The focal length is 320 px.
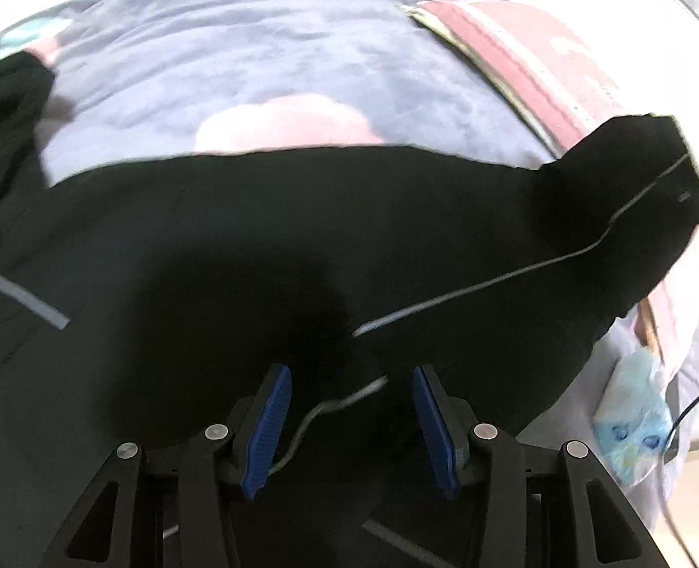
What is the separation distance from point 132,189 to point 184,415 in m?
0.12

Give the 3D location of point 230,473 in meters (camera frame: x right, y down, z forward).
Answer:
(-0.029, 0.045, 0.062)

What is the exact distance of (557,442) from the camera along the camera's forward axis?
0.19m

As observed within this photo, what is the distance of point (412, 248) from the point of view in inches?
6.99

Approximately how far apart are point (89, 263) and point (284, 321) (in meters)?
0.11

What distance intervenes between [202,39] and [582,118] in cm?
48.6

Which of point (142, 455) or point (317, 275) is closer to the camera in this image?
point (142, 455)

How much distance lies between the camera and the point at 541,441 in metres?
0.19

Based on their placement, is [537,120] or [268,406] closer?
[268,406]

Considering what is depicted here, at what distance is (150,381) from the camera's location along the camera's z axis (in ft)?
0.37

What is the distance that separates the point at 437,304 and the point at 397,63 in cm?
31.9

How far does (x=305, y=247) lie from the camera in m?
0.16

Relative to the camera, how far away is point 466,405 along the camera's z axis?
85mm

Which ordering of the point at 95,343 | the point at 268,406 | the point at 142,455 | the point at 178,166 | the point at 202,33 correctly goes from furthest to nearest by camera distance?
the point at 202,33, the point at 178,166, the point at 95,343, the point at 268,406, the point at 142,455

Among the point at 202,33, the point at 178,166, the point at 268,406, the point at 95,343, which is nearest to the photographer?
the point at 268,406

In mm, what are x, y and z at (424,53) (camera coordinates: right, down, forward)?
(104, -329, 354)

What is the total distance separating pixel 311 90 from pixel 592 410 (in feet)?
1.32

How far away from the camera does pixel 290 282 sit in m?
0.15

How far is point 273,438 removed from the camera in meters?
0.09

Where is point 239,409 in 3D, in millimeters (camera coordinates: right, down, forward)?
(-32, 37, 84)

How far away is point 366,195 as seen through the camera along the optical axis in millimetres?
181

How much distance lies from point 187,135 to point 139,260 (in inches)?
4.68

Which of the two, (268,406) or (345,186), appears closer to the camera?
(268,406)
